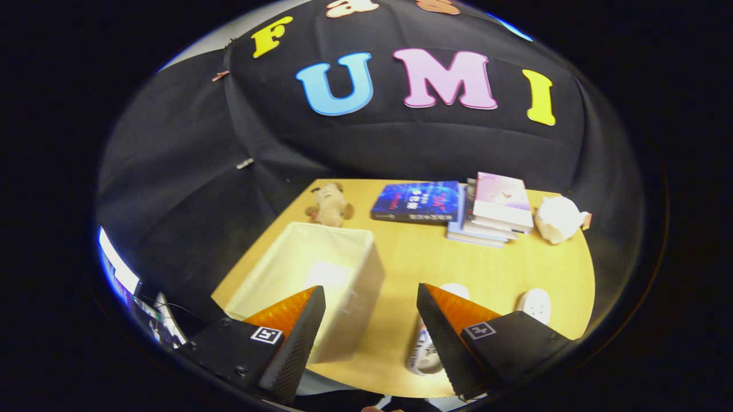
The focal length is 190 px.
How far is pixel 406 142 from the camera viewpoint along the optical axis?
700 millimetres

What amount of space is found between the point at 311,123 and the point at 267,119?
0.300 m

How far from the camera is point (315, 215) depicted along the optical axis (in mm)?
610

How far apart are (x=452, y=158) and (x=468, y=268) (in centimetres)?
51.9

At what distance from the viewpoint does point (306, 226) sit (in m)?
0.347

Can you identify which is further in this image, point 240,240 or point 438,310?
point 240,240

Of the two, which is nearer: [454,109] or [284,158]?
[454,109]

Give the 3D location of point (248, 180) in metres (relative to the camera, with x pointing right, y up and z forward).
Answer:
(-0.718, 0.222, 0.920)

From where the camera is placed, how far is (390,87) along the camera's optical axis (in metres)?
0.548

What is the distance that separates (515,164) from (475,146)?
0.704ft

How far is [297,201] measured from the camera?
82.4 centimetres

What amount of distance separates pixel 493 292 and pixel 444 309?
324mm

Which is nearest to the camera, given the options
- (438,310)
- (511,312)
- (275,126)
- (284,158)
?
(438,310)

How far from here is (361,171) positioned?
862 millimetres

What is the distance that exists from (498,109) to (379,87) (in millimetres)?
464

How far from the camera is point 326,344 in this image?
17.9 cm

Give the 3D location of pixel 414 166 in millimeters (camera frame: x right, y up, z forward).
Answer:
(183, 231, 763)

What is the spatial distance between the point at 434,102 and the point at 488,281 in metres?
0.677

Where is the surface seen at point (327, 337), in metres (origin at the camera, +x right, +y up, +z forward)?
(-0.055, -0.180, 0.182)

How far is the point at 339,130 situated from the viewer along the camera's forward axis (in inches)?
29.17

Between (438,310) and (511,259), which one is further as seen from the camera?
(511,259)

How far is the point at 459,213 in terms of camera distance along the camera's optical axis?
46.5 centimetres

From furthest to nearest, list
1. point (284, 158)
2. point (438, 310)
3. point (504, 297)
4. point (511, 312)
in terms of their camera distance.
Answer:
point (284, 158)
point (504, 297)
point (511, 312)
point (438, 310)
